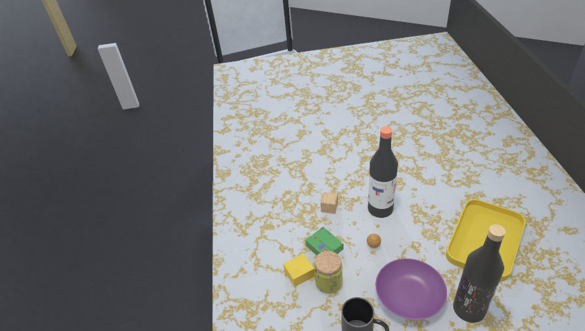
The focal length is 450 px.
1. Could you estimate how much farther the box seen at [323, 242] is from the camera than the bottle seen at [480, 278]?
That's about 0.29 metres.
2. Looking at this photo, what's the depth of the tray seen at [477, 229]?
Looks like 1.26 metres.
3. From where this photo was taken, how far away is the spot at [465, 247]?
1.22 metres from the camera.
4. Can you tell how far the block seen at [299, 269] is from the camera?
Looks like 1.17 metres.
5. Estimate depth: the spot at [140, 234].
2.16 metres, roughly.
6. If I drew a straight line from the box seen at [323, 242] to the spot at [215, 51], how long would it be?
~1.41 metres
